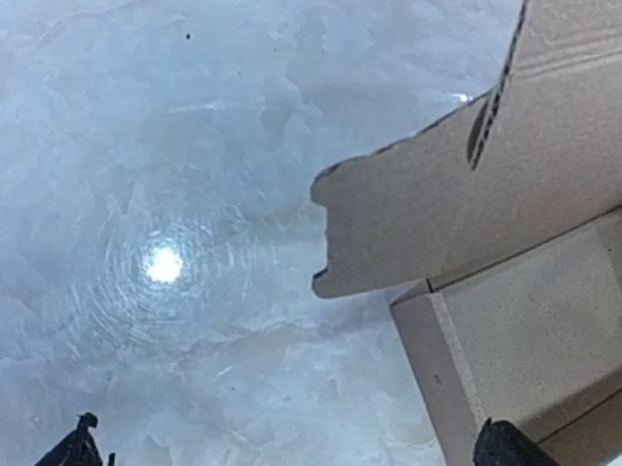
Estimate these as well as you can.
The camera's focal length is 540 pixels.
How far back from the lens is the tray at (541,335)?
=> About 241 millimeters.
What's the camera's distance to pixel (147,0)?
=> Looks like 249 millimeters.
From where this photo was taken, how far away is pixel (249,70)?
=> That's 248 millimeters.
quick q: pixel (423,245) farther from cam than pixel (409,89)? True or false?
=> false
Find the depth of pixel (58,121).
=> Estimated at 227 millimeters.
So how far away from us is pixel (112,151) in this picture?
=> Somewhere near 228 millimeters.
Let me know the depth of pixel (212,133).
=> 238 millimeters.
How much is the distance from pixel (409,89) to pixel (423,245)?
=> I get 120 millimeters.
